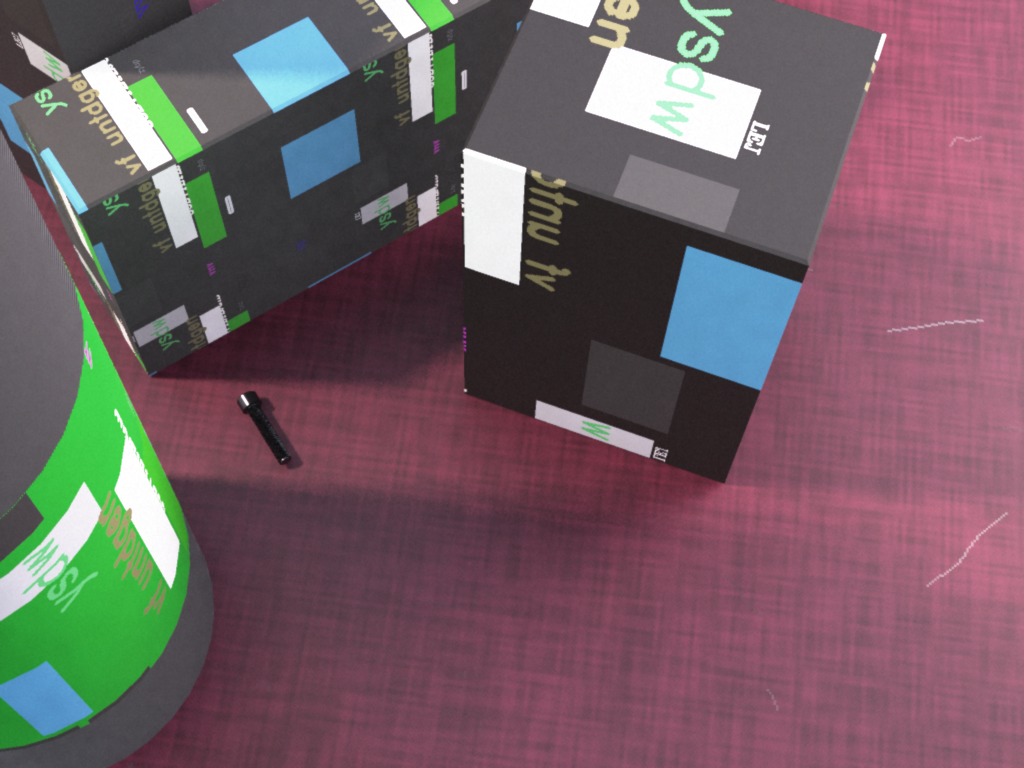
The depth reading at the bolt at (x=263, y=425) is 439 mm.
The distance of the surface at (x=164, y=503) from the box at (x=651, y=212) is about 128 mm.
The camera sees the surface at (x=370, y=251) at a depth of 468 mm.
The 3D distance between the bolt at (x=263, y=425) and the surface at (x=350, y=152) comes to 82 mm.
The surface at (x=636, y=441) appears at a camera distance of 436 mm.
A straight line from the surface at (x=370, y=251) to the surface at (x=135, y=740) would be 158 mm long.
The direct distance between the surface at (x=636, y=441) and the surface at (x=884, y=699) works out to 96 mm.
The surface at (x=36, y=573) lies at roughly 291 mm from the camera.
